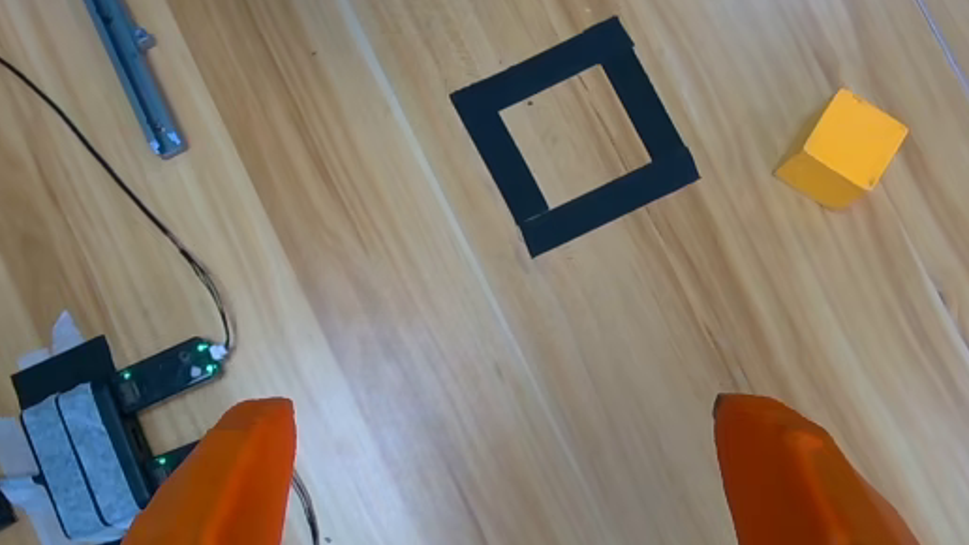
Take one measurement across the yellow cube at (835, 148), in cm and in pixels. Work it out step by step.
True size ~ 4.3 cm
Edge pixels: (807, 129), (879, 177)
Size in pixels = sqrt((879 - 807)**2 + (177 - 129)**2) = 87 px
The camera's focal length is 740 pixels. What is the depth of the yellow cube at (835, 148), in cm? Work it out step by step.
Distance from the camera = focal length * true size / size in pixels = 740 * 4.3 / 87 = 36.6 cm
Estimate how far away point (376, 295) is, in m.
0.399
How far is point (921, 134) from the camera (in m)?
0.399
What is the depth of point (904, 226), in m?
0.397
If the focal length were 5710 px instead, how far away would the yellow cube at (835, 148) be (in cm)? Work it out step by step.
Distance from the camera = focal length * true size / size in pixels = 5710 * 4.3 / 87 = 282.2 cm
